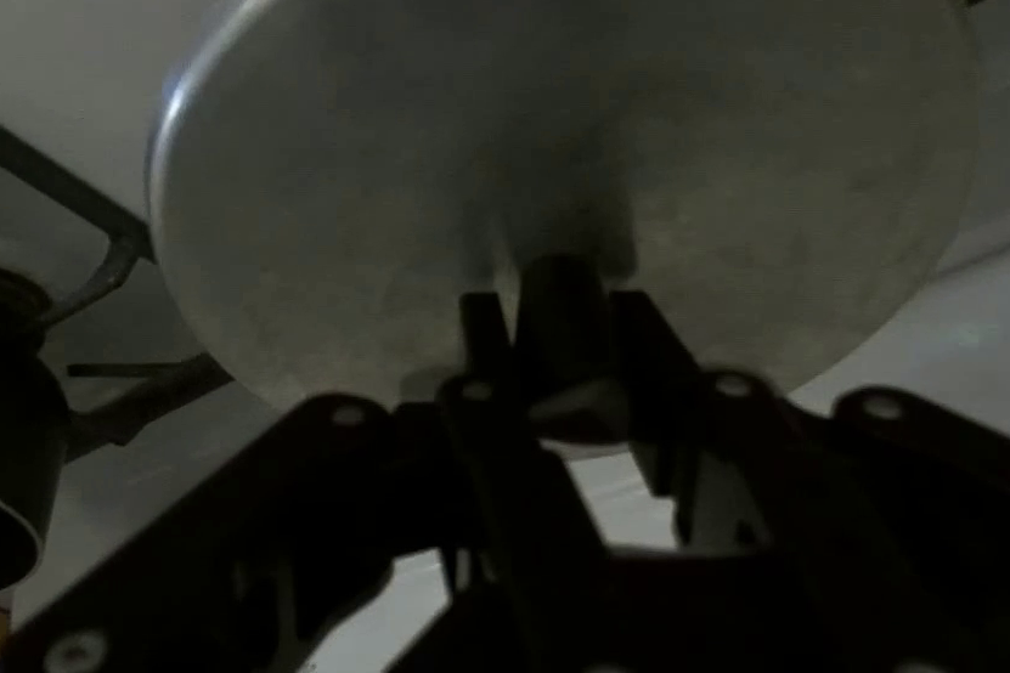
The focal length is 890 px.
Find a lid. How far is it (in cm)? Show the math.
Pixel: (565, 83)
Edge pixels: (157, 123), (977, 93)
Apparent span = sqrt((977 - 157)^2 + (123 - 93)^2) = 821 px
True span ≈ 13.5 cm
Distance from the camera = focal length * true span / apparent span = 890 * 13.5 / 821 = 14.6 cm
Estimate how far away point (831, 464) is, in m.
0.102
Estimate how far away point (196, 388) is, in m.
0.519
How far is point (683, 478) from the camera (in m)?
0.131
